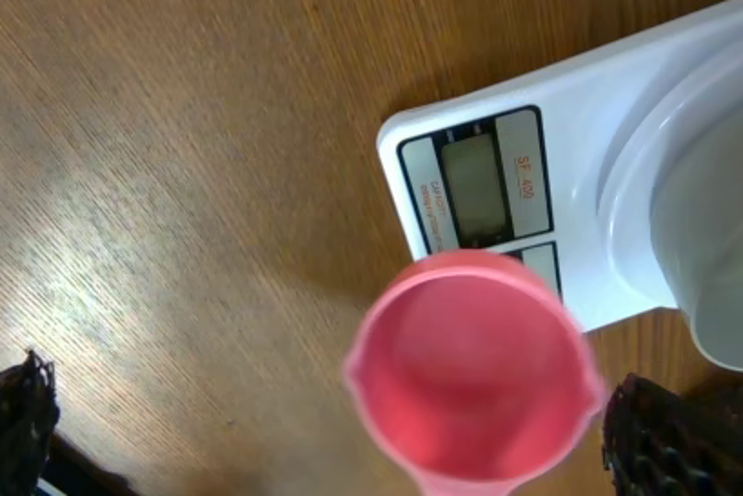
| the white scale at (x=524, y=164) left-right offset relative to the gripper (inches; use signs: + is right) | 3 |
| fingertip plane to the white scale (inches) | 6 |
